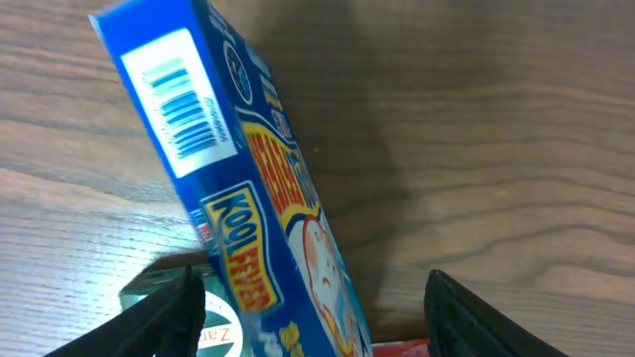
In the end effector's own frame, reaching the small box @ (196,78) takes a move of 30 mm to the left, 60 mm up and 12 mm forward.
